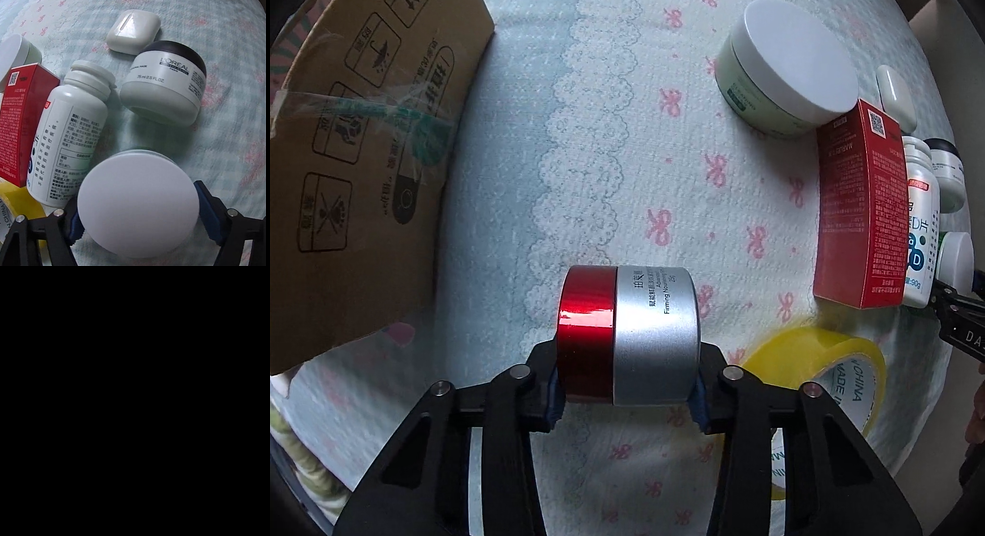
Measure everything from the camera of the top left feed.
The range from the camera to the dark-lidded jar near <165, 86> is 8.2 cm.
The range from the camera to point <30, 142> is 10.2 cm.
The range from the camera to the red carton near <20, 122> is 9.1 cm.
